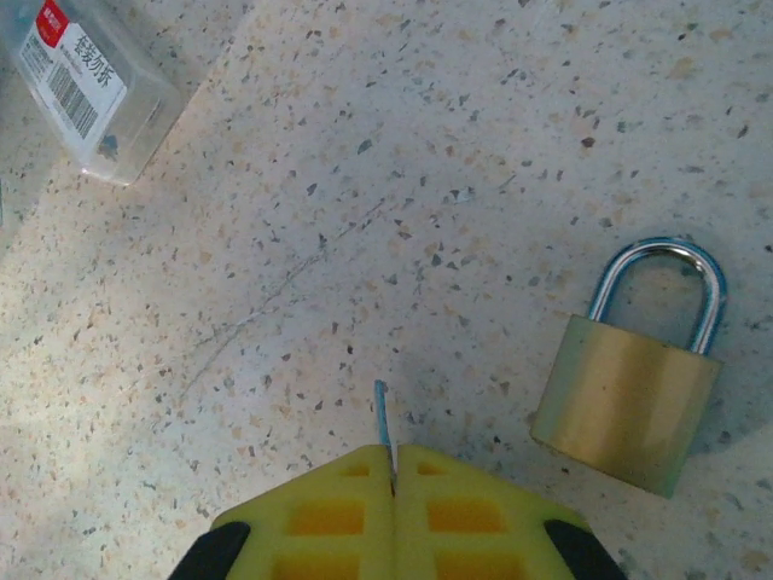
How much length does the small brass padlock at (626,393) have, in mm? 42 mm
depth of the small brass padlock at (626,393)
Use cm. 7.9 cm
